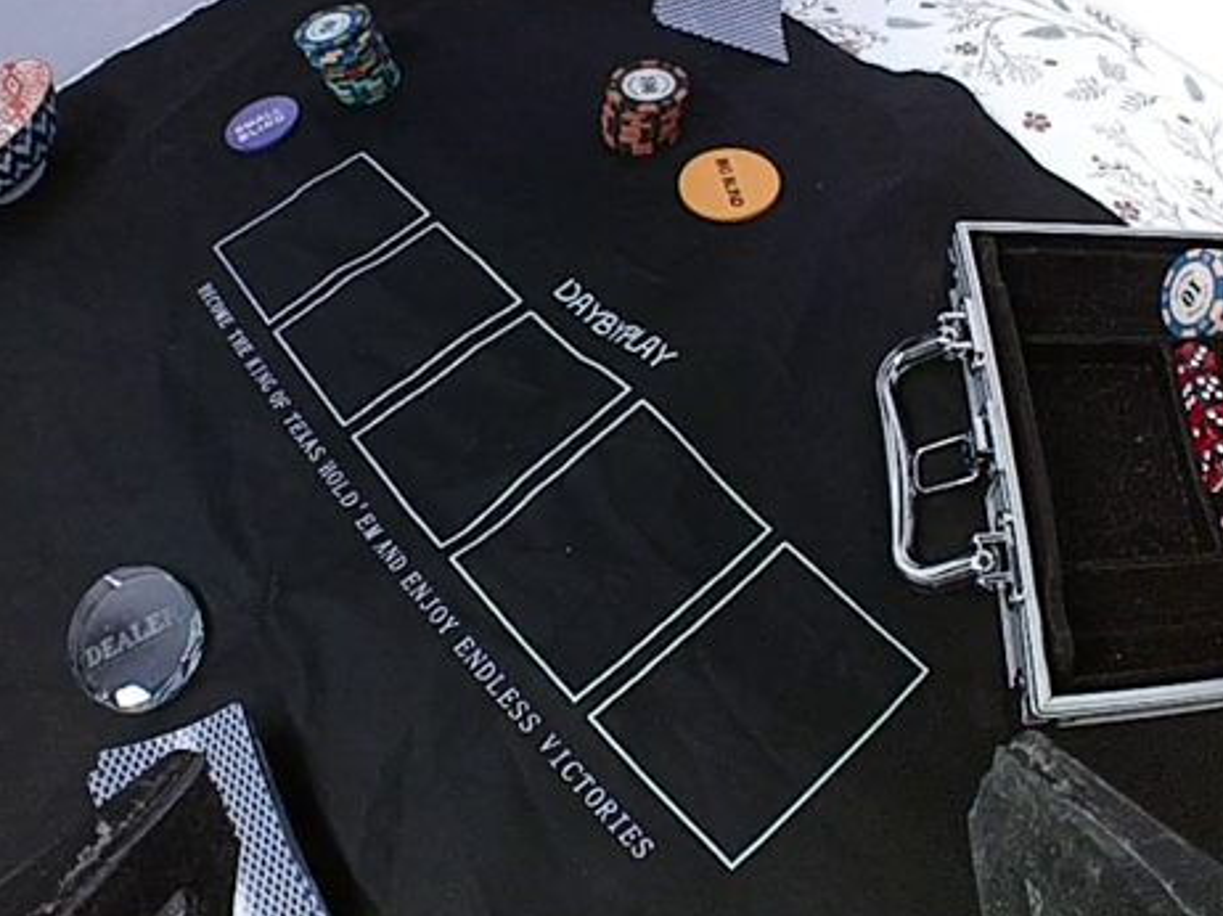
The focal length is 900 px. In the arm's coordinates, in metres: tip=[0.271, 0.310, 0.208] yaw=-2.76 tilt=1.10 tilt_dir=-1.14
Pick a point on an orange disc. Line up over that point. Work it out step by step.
Orange disc: pixel (731, 183)
Going straight down, the gripper lands at: (668, 893)
Gap right in the image ≈ 0.050 m
Gap up in the image ≈ 0.303 m
Image right, in the arm's axes = (cos(yaw), sin(yaw)) = (cos(-2.76), sin(-2.76)) = (-0.928, -0.372)
Image up, in the arm's axes = (-sin(yaw), cos(yaw)) = (0.372, -0.928)
Move = gap right × image right + gap up × image up = 0.050 × (-0.928, -0.372) + 0.303 × (0.372, -0.928) = (0.066, -0.300) m
Target = tip + move = (0.271, 0.310) + (0.066, -0.300) = (0.337, 0.010) m
Length of the move = √(0.066² + (-0.300)²) = 0.307 m
Already lined up (within 0.02 m)? 0.307 ≥ 0.02, so no
